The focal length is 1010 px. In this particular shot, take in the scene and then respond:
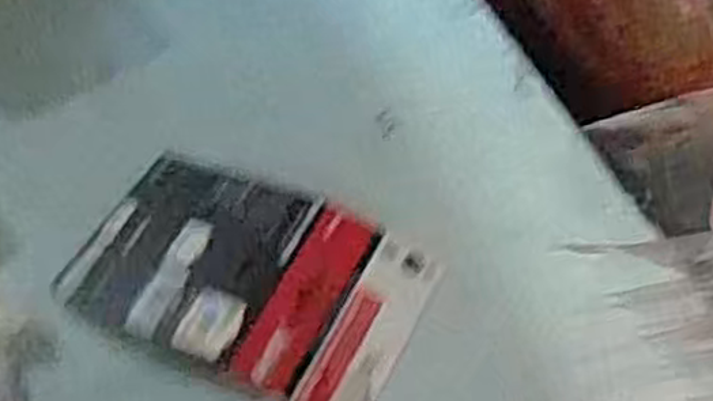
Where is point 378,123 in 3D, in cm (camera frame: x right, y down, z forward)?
(1.2, -4.3, 56.0)

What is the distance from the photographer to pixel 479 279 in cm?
48.5

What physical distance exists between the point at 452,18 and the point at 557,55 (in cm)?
48.9

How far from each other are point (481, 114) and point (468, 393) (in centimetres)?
16.9

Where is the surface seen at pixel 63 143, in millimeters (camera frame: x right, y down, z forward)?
(-168, -33, 578)

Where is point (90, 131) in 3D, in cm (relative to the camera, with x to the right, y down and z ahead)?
(-15.3, -4.0, 58.0)

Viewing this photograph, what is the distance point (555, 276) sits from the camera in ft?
1.575

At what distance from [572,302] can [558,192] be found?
0.066 metres

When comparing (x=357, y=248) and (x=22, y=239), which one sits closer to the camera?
(x=357, y=248)

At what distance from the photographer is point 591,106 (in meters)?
1.007

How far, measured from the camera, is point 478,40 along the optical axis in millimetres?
587

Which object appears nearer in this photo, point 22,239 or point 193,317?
point 193,317

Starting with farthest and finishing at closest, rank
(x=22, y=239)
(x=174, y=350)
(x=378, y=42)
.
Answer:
(x=378, y=42) → (x=22, y=239) → (x=174, y=350)

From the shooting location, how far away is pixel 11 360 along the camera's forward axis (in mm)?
478

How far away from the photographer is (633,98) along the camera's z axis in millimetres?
905

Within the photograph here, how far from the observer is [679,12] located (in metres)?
0.751

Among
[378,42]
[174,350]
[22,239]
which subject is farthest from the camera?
[378,42]

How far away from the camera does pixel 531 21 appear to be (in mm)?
1059

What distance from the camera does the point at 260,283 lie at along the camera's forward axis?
0.478m

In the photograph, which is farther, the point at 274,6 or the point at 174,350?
the point at 274,6

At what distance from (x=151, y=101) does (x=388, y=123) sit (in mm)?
141

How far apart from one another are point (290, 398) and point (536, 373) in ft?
0.362

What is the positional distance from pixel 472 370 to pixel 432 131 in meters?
0.150
